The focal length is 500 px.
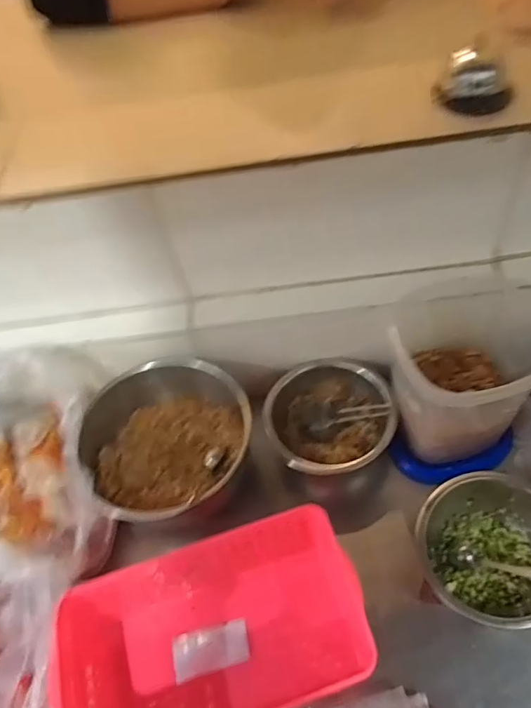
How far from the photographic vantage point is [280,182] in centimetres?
62.2

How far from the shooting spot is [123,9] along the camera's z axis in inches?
30.76

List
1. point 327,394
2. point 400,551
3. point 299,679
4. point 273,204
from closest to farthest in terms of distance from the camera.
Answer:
1. point 299,679
2. point 400,551
3. point 273,204
4. point 327,394

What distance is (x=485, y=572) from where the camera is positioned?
1.764 ft

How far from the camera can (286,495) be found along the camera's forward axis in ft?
2.35

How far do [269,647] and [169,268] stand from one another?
1.514ft

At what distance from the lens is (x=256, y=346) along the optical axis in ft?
2.19

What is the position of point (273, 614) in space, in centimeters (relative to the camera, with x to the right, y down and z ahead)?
(0.9, 29.5, 52.6)

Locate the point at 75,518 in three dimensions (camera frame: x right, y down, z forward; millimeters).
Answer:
(-212, 188, 559)

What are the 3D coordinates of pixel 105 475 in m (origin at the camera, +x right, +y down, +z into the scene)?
(-0.199, 0.157, 0.630)

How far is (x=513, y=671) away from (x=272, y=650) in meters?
0.27

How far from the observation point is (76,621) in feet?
1.61

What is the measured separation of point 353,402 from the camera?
0.69 metres

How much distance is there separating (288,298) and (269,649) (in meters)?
0.44

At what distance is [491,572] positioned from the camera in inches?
21.14

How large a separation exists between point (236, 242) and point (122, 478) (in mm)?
333

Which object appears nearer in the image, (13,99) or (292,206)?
(292,206)

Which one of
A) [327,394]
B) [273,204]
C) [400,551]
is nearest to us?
[400,551]

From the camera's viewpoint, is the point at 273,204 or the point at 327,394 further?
the point at 327,394

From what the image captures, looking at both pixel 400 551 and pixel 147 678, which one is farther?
pixel 400 551

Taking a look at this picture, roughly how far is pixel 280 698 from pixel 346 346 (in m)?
0.42

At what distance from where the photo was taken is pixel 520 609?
49.7 centimetres

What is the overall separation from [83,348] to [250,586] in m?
0.37
